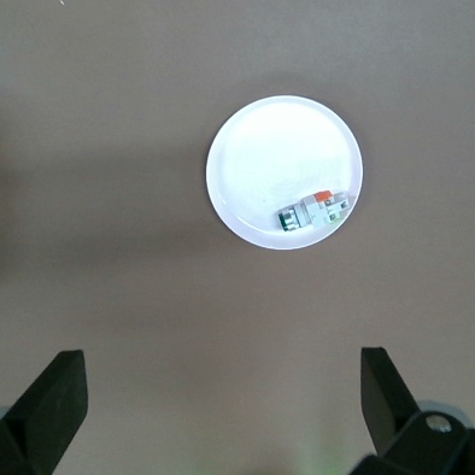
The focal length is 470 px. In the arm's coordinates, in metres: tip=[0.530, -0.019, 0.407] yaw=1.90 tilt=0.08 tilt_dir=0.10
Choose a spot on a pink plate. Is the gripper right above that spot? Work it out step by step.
Pink plate: at (264, 156)
Where the gripper would land: (248, 170)
Offset right in the picture ~ 0.019 m
Offset up in the picture ~ 0.017 m
Picture right, in the arm's axes = (cos(yaw), sin(yaw)) = (cos(1.90), sin(1.90)) = (-0.323, 0.946)
Picture up, in the arm's axes = (-sin(yaw), cos(yaw)) = (-0.946, -0.323)
Move = offset right * picture right + offset up * picture up = 0.019 * (-0.323, 0.946) + 0.017 * (-0.946, -0.323) = (-0.022, 0.012) m
Goal = tip + move = (0.530, -0.019) + (-0.022, 0.012) = (0.508, -0.007) m
Length of the move = sqrt((-0.022)**2 + 0.012**2) = 0.025 m
Lined up (within 0.02 m)? 0.025 >= 0.02, so no
